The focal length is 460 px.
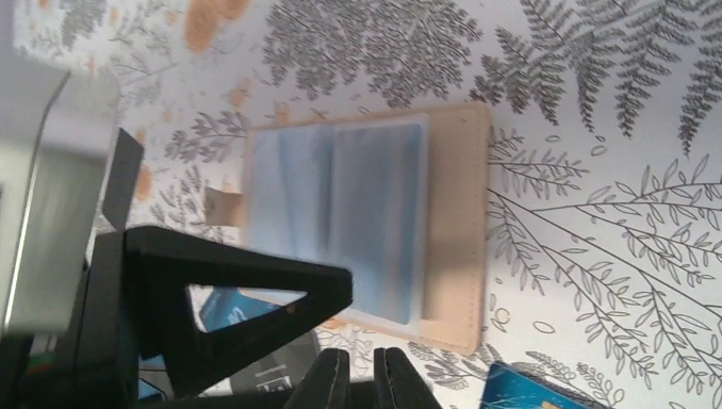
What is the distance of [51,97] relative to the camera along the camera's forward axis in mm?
76

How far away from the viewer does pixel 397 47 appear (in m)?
0.220

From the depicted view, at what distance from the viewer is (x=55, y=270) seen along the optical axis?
75mm

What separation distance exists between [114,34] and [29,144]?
41.9 cm

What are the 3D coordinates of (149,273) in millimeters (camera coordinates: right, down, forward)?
(-68, 22, 146)

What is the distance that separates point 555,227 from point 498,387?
0.068 metres

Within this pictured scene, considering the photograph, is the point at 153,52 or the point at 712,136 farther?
the point at 153,52

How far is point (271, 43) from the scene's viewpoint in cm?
27.8

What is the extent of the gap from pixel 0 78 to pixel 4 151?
0.057 ft

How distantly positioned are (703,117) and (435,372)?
14.0cm

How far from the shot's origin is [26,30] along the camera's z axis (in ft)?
1.940

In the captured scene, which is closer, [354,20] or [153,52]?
[354,20]

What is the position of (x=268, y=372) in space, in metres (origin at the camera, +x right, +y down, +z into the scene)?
(-0.055, 0.100, 0.270)

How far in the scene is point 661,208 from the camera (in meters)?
0.151

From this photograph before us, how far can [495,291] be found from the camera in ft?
0.611

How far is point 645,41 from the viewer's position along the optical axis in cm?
15.5

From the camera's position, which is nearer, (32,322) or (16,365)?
(32,322)

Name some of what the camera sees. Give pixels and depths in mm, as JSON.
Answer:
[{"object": "card holder", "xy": [464, 216], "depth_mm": 191}]
